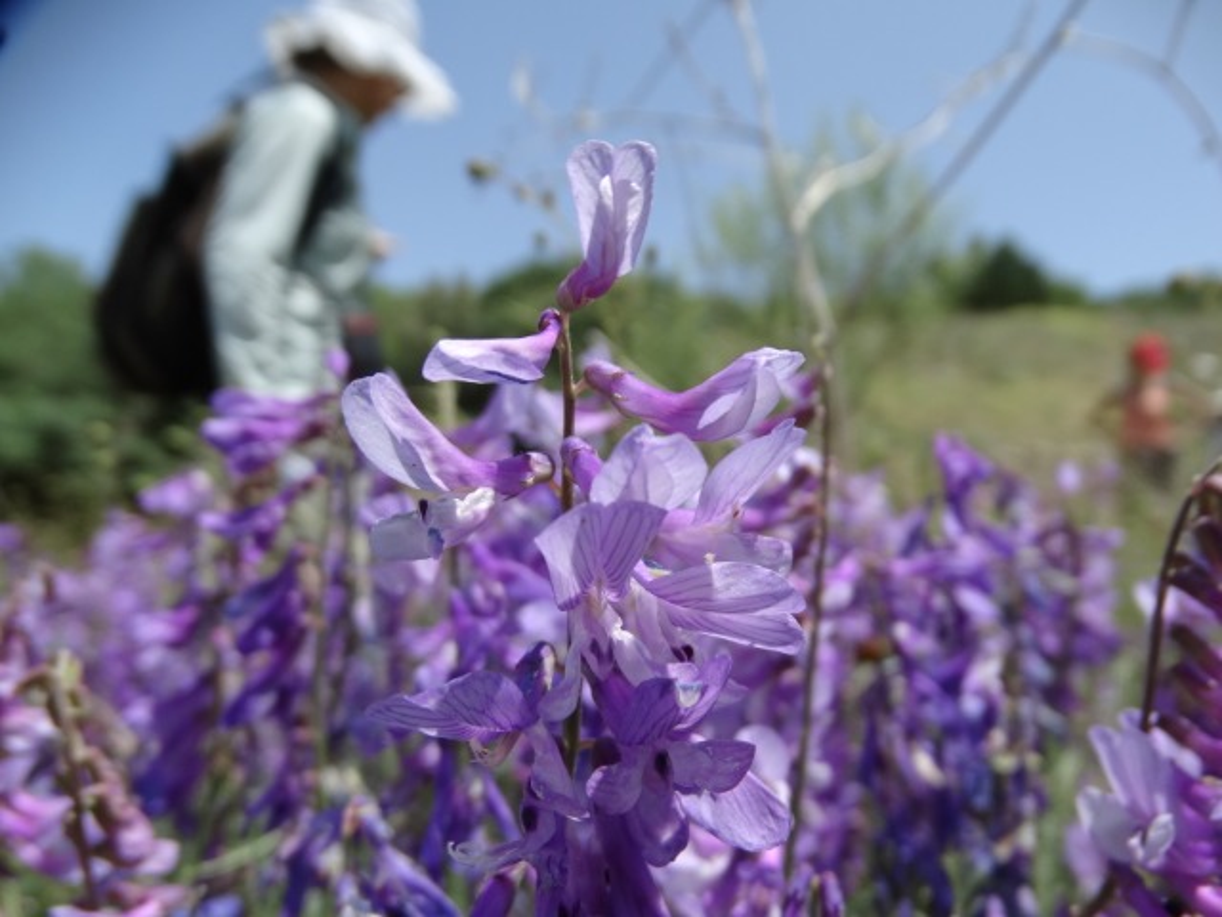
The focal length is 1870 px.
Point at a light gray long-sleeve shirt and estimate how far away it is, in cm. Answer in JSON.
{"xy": [270, 249], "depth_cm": 272.1}
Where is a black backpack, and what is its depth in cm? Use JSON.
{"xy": [174, 274], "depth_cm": 286.3}
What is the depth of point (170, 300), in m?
2.889
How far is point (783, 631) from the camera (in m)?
1.293
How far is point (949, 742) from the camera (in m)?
1.700
